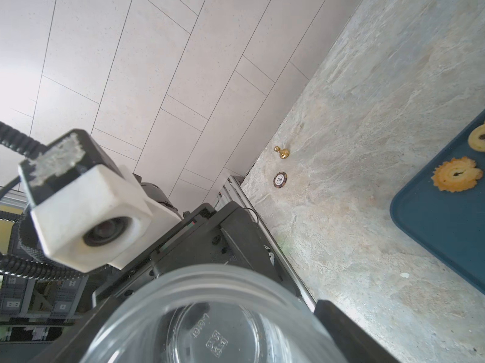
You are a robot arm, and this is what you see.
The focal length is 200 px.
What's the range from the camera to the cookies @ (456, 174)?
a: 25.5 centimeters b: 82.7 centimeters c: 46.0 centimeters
a: 25.5 centimeters
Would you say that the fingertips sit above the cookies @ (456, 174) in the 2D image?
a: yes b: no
b: no
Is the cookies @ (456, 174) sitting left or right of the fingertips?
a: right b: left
a: right
